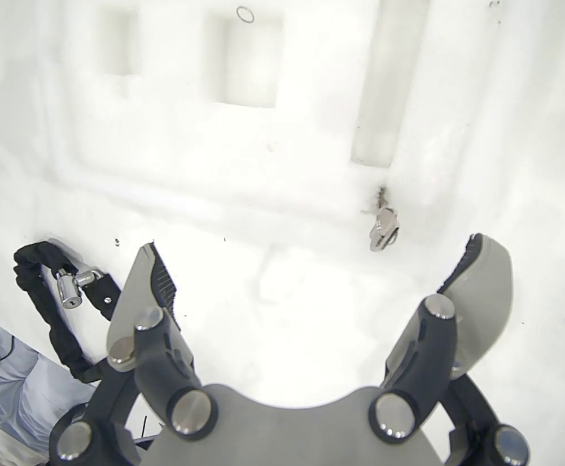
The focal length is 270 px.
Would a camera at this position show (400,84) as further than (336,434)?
Yes

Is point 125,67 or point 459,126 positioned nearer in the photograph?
point 459,126

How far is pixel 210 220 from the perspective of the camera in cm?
24.3

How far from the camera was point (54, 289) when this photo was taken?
1.227ft

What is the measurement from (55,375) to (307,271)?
72.9cm

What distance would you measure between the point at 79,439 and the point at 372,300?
0.191 m

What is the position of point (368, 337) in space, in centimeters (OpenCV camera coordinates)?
(7.2, 8.9, 22.7)

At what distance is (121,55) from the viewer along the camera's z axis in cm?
18.3

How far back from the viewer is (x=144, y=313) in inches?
3.49

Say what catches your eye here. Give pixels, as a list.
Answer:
- key (385,228)

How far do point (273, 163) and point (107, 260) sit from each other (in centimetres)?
24.8

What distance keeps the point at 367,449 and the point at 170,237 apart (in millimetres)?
251

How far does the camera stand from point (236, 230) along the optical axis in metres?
0.237

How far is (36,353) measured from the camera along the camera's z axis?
695mm

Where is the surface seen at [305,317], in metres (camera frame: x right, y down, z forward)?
(0.018, 0.076, 0.243)

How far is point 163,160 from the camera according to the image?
198mm

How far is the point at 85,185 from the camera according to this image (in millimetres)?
282
